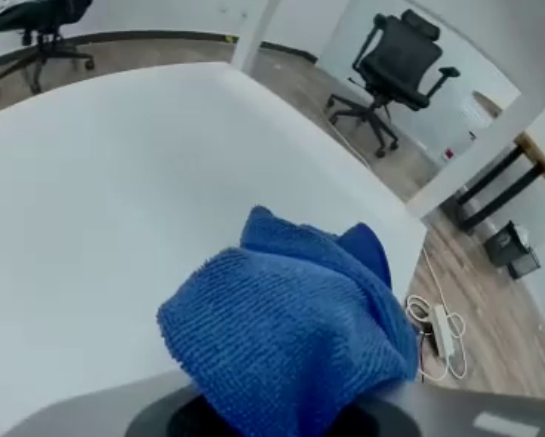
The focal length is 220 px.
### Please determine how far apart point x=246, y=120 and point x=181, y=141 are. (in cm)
Approximately 8.3 cm.

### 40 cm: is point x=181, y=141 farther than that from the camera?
No.

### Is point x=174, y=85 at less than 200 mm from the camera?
No.

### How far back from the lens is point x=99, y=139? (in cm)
Approximately 15.9 cm.

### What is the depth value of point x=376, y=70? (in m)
Approximately 1.308 m.

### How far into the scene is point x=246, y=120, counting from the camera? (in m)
Approximately 0.240 m.

